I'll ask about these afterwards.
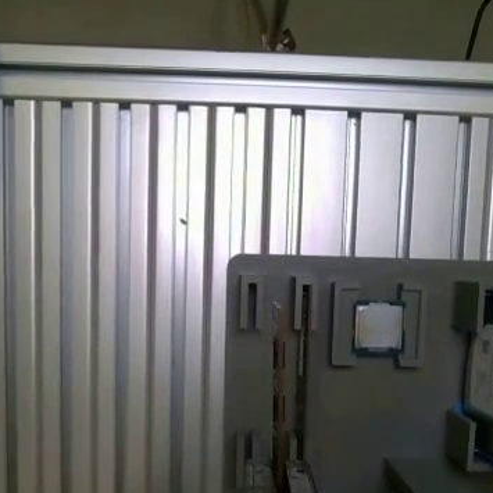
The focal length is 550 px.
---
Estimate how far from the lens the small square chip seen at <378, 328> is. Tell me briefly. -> 37.3 cm.
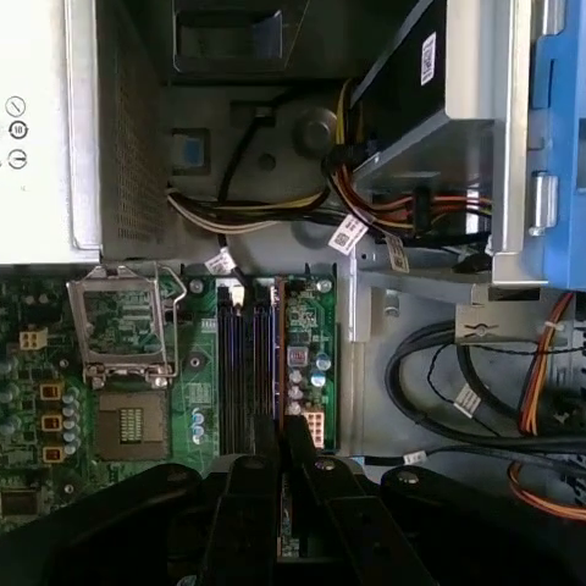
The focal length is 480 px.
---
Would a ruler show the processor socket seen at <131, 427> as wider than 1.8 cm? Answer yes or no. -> yes
